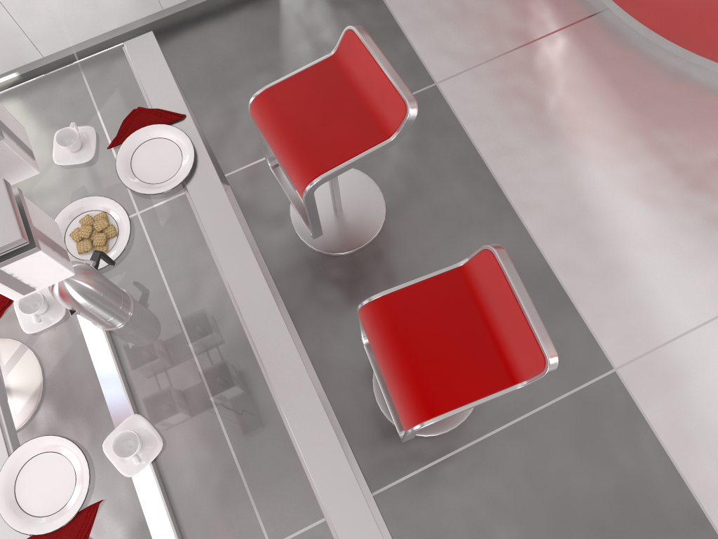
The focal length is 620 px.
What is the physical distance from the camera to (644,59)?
2.93 m

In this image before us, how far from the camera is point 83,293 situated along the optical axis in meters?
1.34

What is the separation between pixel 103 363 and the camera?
4.97 feet

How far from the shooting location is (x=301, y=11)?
3.09 m

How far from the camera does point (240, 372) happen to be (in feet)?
4.91

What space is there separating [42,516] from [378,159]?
1928 mm

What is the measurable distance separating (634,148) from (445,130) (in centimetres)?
84

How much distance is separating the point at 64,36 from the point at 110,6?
261 mm

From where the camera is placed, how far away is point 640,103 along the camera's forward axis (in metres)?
2.85

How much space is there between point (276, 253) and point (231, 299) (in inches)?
44.0

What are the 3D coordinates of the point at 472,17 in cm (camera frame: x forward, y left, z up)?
(304, -55, 123)

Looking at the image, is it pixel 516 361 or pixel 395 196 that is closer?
pixel 516 361

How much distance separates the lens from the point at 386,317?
5.91 ft

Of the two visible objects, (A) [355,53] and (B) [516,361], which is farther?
(A) [355,53]

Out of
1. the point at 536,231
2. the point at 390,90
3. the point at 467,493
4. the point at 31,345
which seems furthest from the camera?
the point at 536,231

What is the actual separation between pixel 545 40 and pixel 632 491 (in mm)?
2041

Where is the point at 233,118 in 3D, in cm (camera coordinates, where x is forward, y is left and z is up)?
(290, 58, 70)

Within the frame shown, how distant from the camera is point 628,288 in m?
2.57

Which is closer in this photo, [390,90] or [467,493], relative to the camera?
[390,90]

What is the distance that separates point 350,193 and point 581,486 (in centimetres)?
150

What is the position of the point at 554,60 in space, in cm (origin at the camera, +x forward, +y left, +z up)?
(295, -93, 99)

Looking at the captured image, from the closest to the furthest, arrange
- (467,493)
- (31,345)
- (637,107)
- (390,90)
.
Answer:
(31,345) → (390,90) → (467,493) → (637,107)

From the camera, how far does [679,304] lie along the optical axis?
8.33ft
